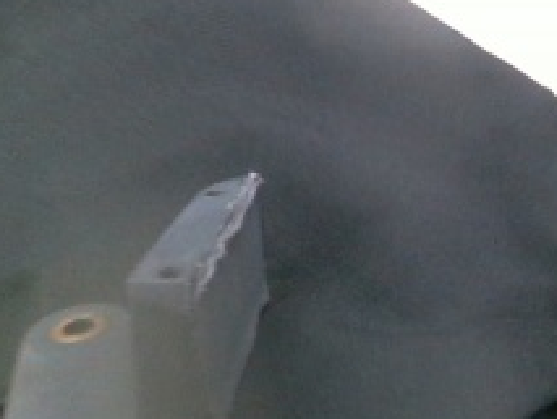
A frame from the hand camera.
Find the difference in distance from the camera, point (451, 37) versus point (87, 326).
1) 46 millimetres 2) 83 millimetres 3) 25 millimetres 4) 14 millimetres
2)
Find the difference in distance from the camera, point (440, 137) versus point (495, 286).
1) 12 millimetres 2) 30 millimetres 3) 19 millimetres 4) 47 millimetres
2)
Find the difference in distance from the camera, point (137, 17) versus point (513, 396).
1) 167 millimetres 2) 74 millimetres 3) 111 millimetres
2)
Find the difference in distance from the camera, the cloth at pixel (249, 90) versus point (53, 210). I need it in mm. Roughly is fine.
20 millimetres
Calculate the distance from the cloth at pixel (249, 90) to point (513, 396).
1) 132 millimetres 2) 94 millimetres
2)
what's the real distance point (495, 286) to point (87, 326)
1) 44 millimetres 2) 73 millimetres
2)
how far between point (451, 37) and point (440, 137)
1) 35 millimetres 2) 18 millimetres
1)
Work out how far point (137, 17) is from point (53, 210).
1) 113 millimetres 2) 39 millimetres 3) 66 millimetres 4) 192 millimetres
3)
